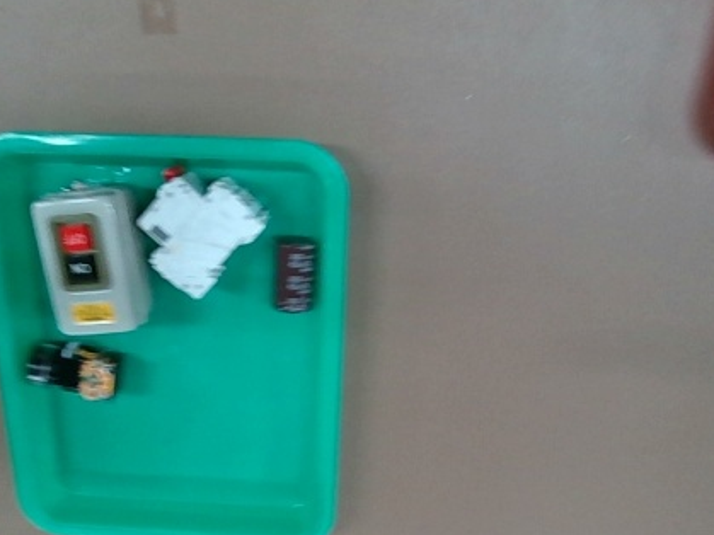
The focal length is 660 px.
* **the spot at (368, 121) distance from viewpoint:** 46.7 centimeters
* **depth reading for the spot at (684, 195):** 48.4 centimeters
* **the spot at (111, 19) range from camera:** 44.6 centimeters
